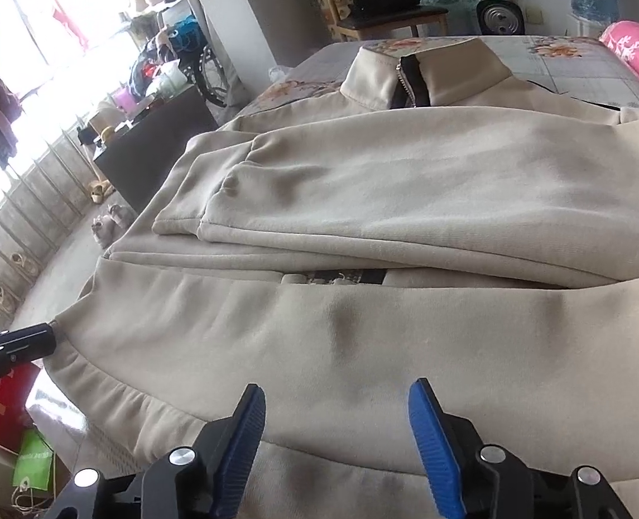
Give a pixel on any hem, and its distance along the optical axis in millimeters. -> column 367, row 474, 111 mm
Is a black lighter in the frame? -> no
